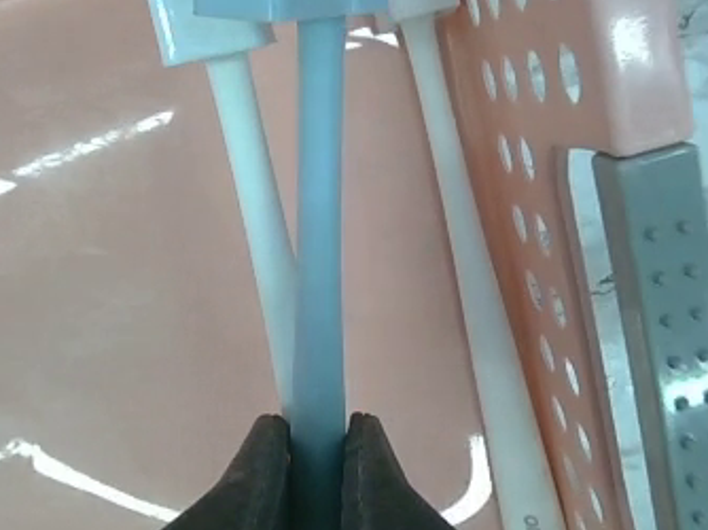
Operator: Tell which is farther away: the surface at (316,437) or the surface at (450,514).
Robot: the surface at (450,514)
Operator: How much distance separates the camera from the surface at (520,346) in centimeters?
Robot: 19.0 cm
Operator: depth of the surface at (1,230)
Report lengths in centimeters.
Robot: 19.1 cm
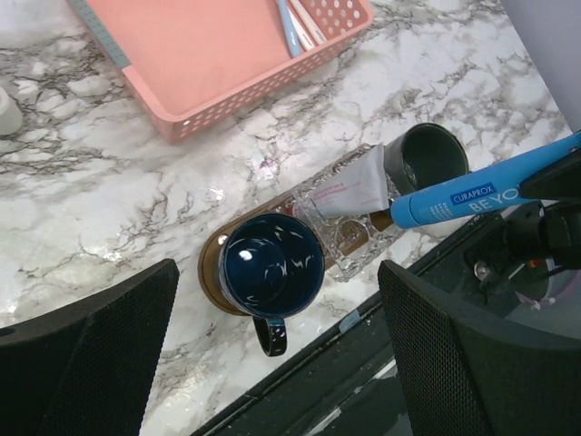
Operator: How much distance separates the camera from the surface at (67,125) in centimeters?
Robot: 36.2 cm
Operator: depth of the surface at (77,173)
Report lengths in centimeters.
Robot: 35.7 cm
